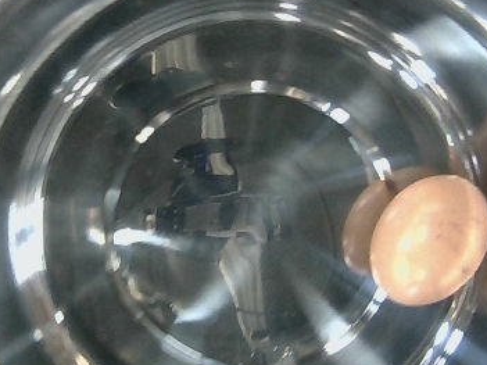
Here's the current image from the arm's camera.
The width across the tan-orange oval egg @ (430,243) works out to 0.058m.
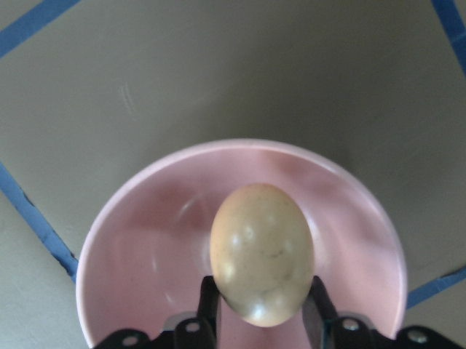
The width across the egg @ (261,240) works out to 0.042m.
